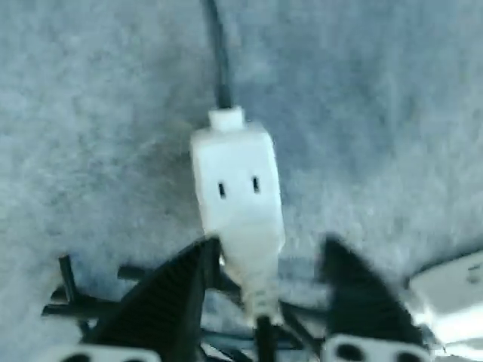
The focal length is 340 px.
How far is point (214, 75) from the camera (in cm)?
12.1
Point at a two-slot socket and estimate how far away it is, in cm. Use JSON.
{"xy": [255, 182], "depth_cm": 12.6}
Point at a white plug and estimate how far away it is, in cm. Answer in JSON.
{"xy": [232, 152], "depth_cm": 12.2}
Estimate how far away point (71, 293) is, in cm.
13.8
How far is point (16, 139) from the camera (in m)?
0.12
